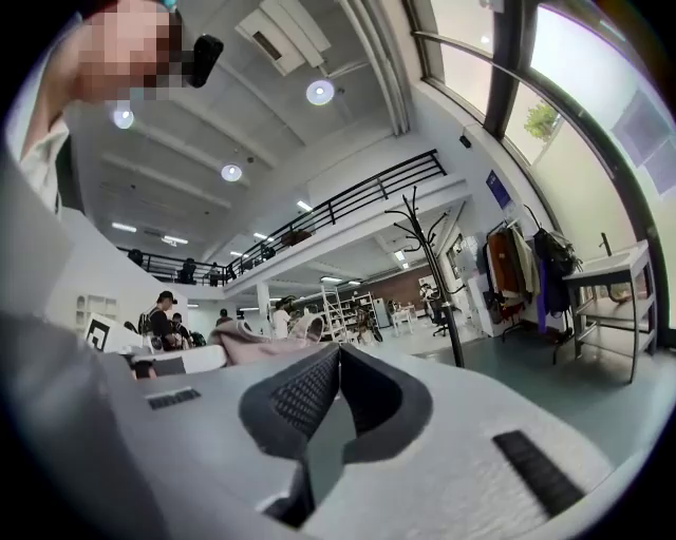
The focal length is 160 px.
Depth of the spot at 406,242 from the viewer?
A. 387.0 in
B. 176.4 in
B. 176.4 in
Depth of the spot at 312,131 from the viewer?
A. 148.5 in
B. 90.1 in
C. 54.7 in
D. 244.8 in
A. 148.5 in
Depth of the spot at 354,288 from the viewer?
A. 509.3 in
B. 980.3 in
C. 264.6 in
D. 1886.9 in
C. 264.6 in
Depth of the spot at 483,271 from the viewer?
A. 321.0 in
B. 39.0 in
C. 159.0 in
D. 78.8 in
D. 78.8 in
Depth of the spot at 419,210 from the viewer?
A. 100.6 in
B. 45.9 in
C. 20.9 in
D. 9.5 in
A. 100.6 in
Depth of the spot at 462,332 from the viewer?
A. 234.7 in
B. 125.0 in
B. 125.0 in
